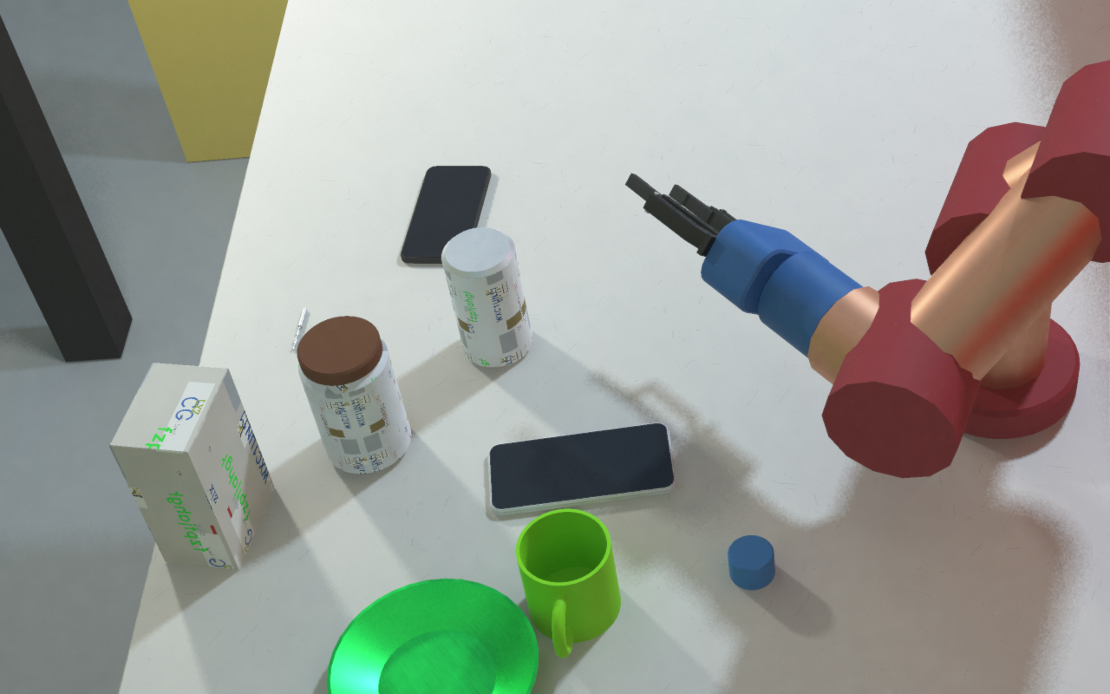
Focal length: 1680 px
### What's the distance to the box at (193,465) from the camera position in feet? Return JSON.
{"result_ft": 4.4}

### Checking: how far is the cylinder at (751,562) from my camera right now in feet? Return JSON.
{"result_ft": 4.4}

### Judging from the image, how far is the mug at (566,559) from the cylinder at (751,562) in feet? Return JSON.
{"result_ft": 0.5}

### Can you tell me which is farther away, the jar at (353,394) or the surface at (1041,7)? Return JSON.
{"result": "surface at (1041,7)"}

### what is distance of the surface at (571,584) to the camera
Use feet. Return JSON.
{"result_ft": 4.2}

